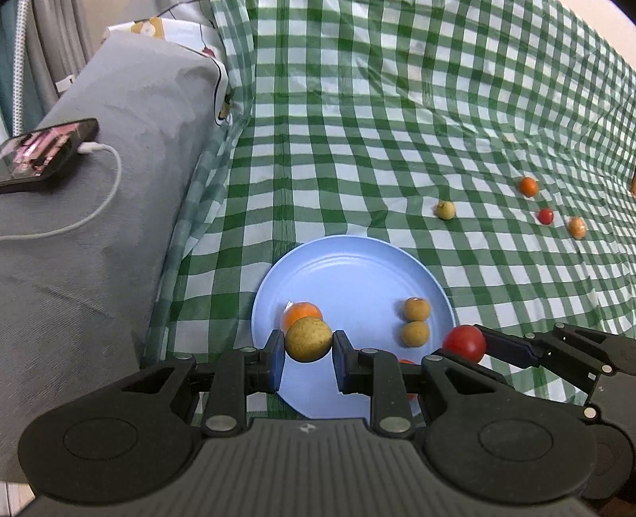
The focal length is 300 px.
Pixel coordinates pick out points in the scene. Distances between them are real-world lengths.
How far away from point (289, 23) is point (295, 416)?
582mm

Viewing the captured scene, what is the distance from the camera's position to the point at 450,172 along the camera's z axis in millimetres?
432

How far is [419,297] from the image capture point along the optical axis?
29.5 centimetres

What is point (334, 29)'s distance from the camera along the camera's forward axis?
1.339 ft

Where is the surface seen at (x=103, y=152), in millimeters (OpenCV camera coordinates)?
(-163, -89, 179)

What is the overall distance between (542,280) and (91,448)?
48.4cm

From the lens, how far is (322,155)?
414 mm

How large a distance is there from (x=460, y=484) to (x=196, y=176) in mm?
366

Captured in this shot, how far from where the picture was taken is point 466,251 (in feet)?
1.150

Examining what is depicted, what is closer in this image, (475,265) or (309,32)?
(475,265)

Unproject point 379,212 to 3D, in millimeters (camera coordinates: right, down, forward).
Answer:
(87, -67, 364)

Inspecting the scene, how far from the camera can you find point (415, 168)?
42.6cm

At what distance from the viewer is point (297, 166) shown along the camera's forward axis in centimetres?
39.5

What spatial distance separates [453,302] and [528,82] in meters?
0.602

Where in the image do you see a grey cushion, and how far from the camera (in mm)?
(99,239), 169 mm

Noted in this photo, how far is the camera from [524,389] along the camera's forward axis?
0.249 meters

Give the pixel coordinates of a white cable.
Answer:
(119, 173)

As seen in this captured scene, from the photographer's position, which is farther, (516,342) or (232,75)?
(232,75)

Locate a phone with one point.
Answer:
(44, 153)

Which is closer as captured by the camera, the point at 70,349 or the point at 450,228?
the point at 70,349
